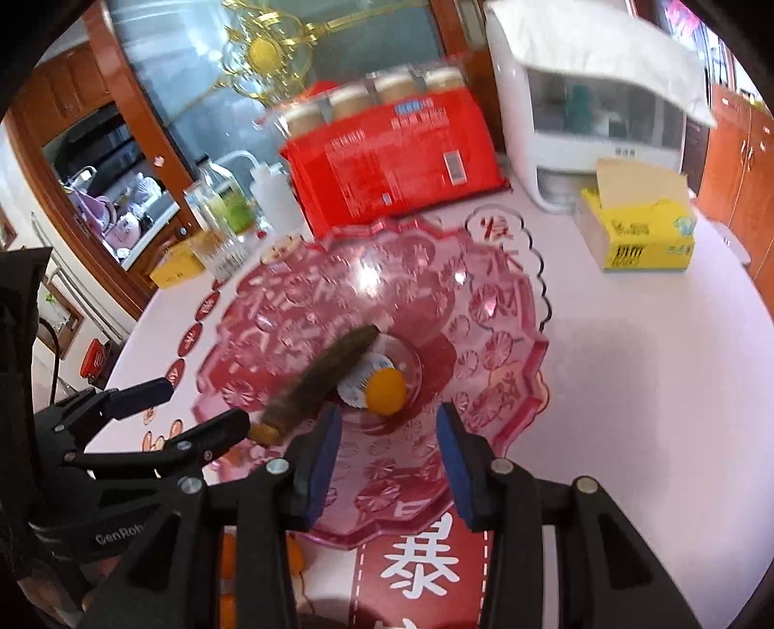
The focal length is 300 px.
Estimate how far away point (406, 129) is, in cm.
30.7
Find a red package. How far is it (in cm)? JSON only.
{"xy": [415, 154], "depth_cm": 32.5}
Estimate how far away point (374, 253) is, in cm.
28.7
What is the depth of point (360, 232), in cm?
28.4
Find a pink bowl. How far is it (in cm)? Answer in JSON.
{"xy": [447, 300], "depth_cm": 25.2}
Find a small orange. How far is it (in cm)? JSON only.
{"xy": [385, 389], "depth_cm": 21.2}
